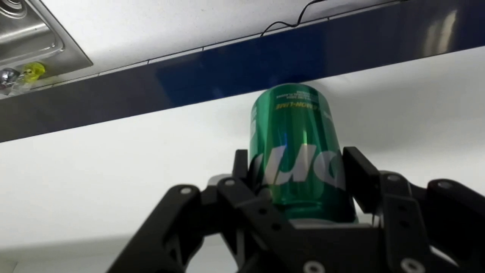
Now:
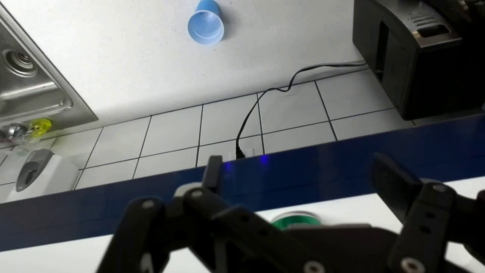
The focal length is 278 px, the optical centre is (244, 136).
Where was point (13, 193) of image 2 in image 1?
hidden
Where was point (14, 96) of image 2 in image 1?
[6, 40]
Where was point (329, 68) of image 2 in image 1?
[344, 1]
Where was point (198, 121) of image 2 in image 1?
hidden
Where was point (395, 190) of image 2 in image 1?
on the gripper
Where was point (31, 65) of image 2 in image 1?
[20, 5]
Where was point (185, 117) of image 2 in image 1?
hidden
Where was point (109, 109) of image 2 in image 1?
[103, 52]
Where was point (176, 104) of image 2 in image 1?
[174, 47]
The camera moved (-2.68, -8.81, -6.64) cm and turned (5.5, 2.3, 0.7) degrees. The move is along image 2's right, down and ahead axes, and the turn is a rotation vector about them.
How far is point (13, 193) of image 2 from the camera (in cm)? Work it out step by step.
In image 1: hidden, so can't triangulate
Estimated depth ≈ 77.4 cm
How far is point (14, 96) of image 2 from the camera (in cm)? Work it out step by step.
In image 1: (6, 40)
Lens distortion: small
Corrected for the turn = (6, 40) rotated by (-5.5, -2.3, -0.7) degrees = (-8, 69)
Parallax in y = 69 - 96 = -27 px
Pixels from centre = 69 - 136 = -67 px
Depth = (focal length * move down - pixels from centre * move ahead) / parallax = (278 * (-8.81) - (-67) * (-6.64)) / (-27) = (-2449.18 - 444.88) / (-27) = -2894.06 / (-27) = 107.2 cm
